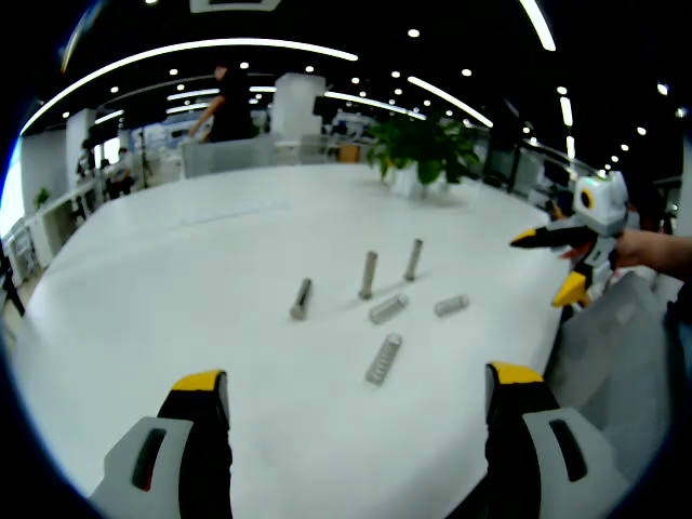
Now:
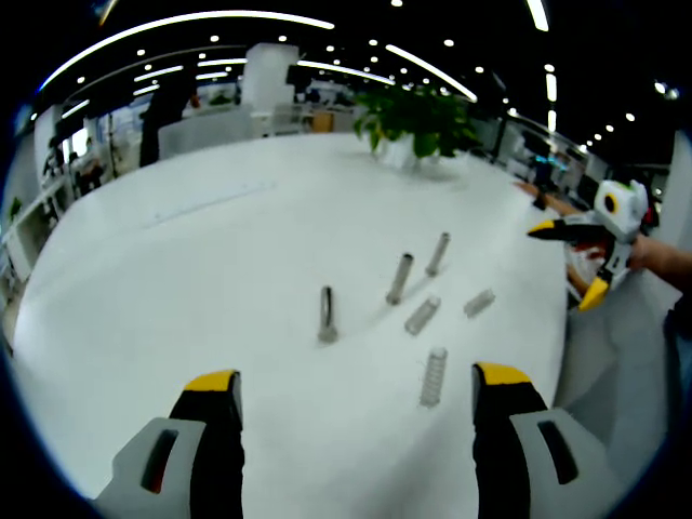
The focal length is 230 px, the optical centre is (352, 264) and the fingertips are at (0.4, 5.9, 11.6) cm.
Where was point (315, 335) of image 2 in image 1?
[288, 316]
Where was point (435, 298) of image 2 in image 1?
[402, 296]
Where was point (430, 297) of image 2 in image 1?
[398, 295]
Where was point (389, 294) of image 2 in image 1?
[361, 290]
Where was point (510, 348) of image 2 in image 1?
[481, 347]
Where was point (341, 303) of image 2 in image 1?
[317, 294]
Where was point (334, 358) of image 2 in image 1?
[299, 336]
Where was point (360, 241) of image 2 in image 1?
[350, 251]
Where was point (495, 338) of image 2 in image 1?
[464, 337]
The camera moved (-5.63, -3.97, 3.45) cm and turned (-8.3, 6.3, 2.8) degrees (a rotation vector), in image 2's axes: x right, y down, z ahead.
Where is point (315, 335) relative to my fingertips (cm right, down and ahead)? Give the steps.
Same point in image 1: (288, 316)
Lens distortion: small
Without the rotation = (288, 316) rotated by (8.3, -6.3, -2.8) degrees = (263, 287)
Parallax in x = 263 − 315 = -52 px
Pixels from centre = 263 − 352 = -89 px
Depth = (focal length × move right − pixels from centre × move ahead) / parallax = (230 × (-5.63) − (-89) × 3.45) / (-52) = (-1294.9 − (-307.05)) / (-52) = -987.85 / (-52) = 19.0 cm
Right of the camera ≈ -3.2 cm
Down from the camera ≈ 6.1 cm
From the fingertips = (right, down, depth) − fingertips = (-3.2, 6.1, 19.0) − (0.4, 5.9, 11.6) = (-3.6, 0.2, 7.4) cm
Between the fingers? no
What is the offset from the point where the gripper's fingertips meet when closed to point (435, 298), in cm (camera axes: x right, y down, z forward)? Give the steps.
Same point in image 1: (402, 296)
Lens distortion: small
Without the rotation = (402, 296) rotated by (8.3, -6.3, -2.8) degrees = (376, 260)
Parallax in x = 376 − 435 = -59 px
Pixels from centre = 376 − 352 = 24 px
Depth = (focal length × move right − pixels from centre × move ahead) / parallax = (230 × (-5.63) − 24 × 3.45) / (-59) = (-1294.9 − 82.8) / (-59) = -1377.7 / (-59) = 23.4 cm
Right of the camera ≈ 8.9 cm
Down from the camera ≈ 3.6 cm
From the fingertips = (right, down, depth) − fingertips = (8.9, 3.6, 23.4) − (0.4, 5.9, 11.6) = (8.5, -2.3, 11.8) cm
Between the fingers? no
